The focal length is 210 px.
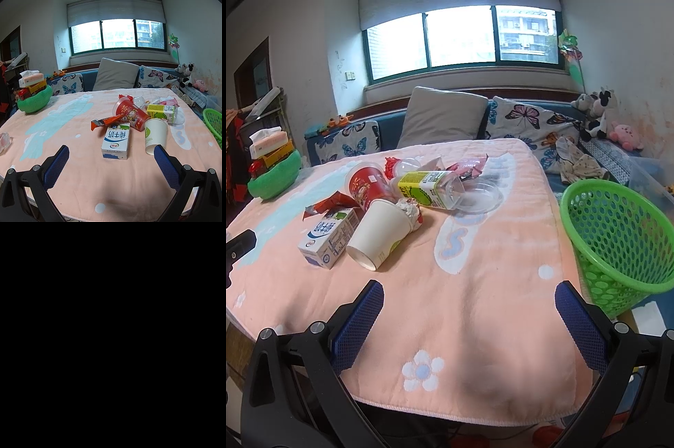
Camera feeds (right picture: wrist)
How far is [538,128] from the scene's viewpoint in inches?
42.70

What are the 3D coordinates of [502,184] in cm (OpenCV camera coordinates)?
(10.5, -8.2, 41.8)

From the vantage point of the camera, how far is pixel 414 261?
11.27 inches

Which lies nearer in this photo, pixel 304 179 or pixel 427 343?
pixel 427 343

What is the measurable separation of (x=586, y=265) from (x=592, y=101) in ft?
4.34

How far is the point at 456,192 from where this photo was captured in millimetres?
336

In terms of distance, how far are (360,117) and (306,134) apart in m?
0.53

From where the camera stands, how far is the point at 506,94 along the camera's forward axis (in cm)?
135.6

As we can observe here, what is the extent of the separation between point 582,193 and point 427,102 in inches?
45.56

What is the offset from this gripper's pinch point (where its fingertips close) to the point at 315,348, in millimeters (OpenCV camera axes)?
(-63, 9, -74)

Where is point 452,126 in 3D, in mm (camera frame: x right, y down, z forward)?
(5, -576, 1174)

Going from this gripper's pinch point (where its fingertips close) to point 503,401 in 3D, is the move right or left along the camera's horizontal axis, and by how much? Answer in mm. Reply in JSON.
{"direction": "right", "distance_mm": 29}

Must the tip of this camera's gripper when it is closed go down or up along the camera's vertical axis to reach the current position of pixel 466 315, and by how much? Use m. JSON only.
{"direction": "down", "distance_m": 0.063}

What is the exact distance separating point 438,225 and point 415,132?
1068mm

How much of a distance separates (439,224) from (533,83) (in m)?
1.95

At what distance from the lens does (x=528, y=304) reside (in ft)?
0.69

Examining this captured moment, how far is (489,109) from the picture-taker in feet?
3.88

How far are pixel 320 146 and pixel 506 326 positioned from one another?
5.679ft

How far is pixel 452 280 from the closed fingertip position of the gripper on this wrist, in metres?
0.13

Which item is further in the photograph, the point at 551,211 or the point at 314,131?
the point at 314,131

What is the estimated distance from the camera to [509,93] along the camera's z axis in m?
1.35

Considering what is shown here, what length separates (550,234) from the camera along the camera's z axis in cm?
28.4

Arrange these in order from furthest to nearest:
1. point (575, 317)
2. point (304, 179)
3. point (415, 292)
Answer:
point (304, 179) → point (415, 292) → point (575, 317)

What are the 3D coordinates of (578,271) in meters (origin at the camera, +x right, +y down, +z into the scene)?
(0.160, 0.062, 0.228)

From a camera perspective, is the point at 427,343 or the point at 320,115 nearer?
the point at 427,343

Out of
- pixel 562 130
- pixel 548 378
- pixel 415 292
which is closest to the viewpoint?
pixel 548 378

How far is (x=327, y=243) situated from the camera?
285 mm
